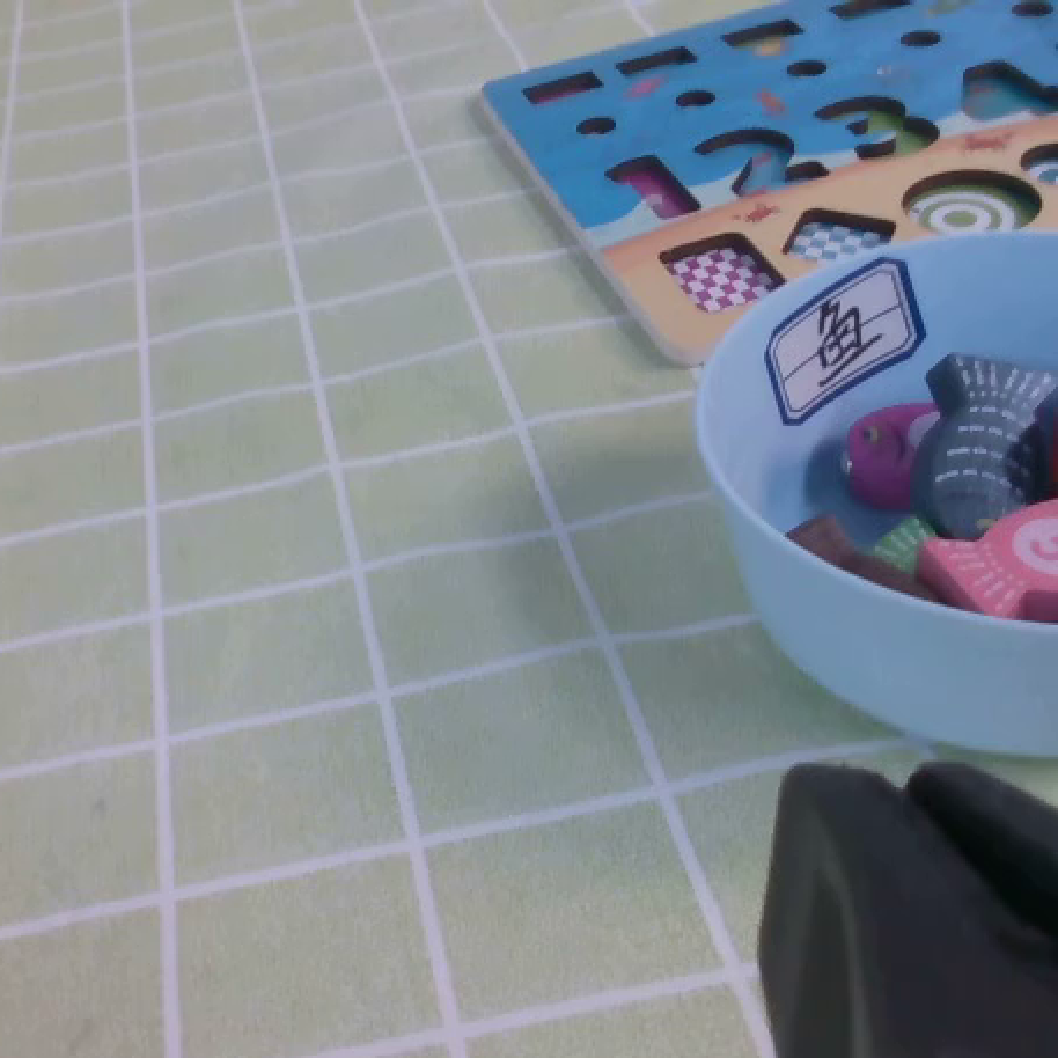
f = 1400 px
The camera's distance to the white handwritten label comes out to 31.6 centimetres.
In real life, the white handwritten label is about 3.7 centimetres long.
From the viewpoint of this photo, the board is 44.1 centimetres away.
